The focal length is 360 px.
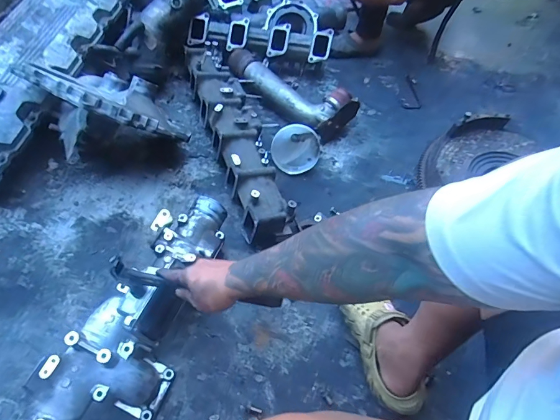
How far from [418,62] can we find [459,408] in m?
1.25

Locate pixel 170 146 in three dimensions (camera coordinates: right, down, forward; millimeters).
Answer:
(-363, -207, 1148)

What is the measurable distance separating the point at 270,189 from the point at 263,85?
1.461 ft

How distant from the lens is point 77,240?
0.92 meters

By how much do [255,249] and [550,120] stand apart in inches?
43.26

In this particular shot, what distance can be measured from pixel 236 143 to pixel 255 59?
44.4 cm

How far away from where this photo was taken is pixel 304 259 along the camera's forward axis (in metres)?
0.41

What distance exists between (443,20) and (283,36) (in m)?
0.69

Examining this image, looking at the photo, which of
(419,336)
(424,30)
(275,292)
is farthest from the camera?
(424,30)

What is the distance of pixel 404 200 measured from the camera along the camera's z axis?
0.35 m

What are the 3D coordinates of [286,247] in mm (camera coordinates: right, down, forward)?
(7, 47, 445)

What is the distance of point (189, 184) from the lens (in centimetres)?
106.6

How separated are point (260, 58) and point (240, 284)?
103.6cm

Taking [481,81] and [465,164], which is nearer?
[465,164]

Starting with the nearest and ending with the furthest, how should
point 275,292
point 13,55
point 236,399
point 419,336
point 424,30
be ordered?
1. point 275,292
2. point 419,336
3. point 236,399
4. point 13,55
5. point 424,30

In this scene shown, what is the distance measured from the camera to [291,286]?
1.409 feet

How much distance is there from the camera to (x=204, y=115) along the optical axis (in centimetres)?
113.8

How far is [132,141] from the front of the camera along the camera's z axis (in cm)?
112.7

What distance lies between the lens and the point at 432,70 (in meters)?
1.47

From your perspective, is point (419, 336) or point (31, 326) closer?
point (419, 336)

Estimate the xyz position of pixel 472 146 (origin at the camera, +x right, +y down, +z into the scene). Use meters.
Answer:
(0.557, -0.186, 1.099)

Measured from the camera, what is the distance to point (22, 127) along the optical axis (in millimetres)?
920

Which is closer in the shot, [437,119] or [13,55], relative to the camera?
[13,55]
